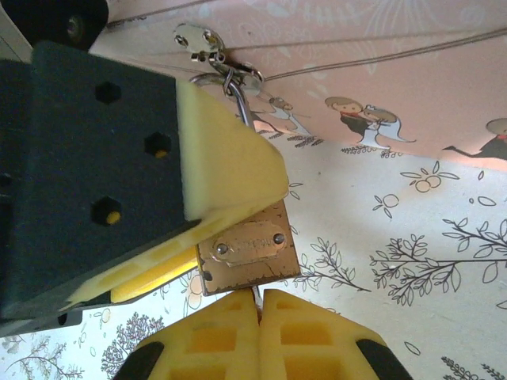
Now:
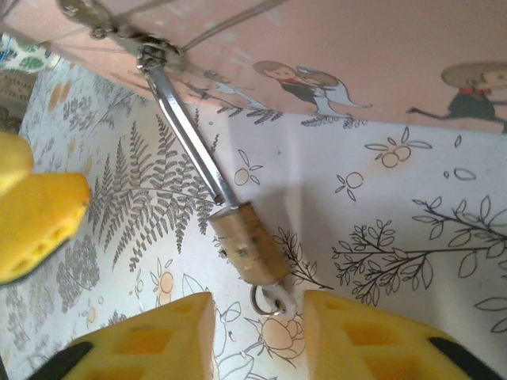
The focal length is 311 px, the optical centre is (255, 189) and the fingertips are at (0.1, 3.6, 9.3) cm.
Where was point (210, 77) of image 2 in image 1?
[273, 103]
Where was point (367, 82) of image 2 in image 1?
[420, 122]
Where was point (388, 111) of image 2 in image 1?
[428, 146]
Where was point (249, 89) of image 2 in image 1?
[305, 117]
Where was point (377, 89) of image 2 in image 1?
[426, 128]
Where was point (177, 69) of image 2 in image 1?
[250, 93]
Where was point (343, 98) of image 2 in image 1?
[392, 133]
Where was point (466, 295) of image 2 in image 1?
[489, 297]
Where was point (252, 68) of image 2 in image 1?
[323, 101]
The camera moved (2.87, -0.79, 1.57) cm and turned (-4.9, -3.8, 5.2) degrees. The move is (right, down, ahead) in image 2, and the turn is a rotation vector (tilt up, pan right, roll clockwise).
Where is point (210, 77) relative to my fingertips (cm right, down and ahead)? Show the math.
In image 1: (273, 103)
Lens distortion: small
Corrected for the turn = (273, 103) rotated by (4.9, 3.8, -5.2) degrees = (285, 71)
Shift in x = 285 - 210 = 75 px
Pixels from centre = 285 - 255 = 30 px
Depth = (focal length * move right - pixels from centre * move ahead) / shift = (311 * 2.87 - 30 * 1.57) / 75 = (892.57 - 47.1) / 75 = 845.47 / 75 = 11.3 cm
Right of the camera = (x - centre x) * depth / focal length = (210 - 255) * 11.3 / 311 = -1.6 cm
Down from the camera = (y - centre y) * depth / focal length = (77 - 189) * 11.3 / 311 = -4.1 cm
Offset = (right, down, depth) - fingertips = (-1.6, -4.1, 11.3) - (0.1, 3.6, 9.3) = (-1.7, -7.7, 2.0) cm
Would the fingertips close on that exact spot? no
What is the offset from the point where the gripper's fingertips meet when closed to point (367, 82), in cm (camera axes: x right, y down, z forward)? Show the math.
In image 1: (420, 122)
Lens distortion: small
Corrected for the turn = (420, 122) rotated by (4.9, 3.8, -5.2) degrees = (444, 74)
Shift in x = 444 - 367 = 77 px
Pixels from centre = 444 - 255 = 189 px
Depth = (focal length * move right - pixels from centre * move ahead) / shift = (311 * 2.87 - 189 * 1.57) / 77 = (892.57 - 296.73) / 77 = 595.84 / 77 = 7.7 cm
Right of the camera = (x - centre x) * depth / focal length = (367 - 255) * 7.7 / 311 = 2.8 cm
Down from the camera = (y - centre y) * depth / focal length = (82 - 189) * 7.7 / 311 = -2.6 cm
Offset = (right, down, depth) - fingertips = (2.8, -2.6, 7.7) - (0.1, 3.6, 9.3) = (2.7, -6.2, -1.6) cm
Would the fingertips close on that exact spot? no
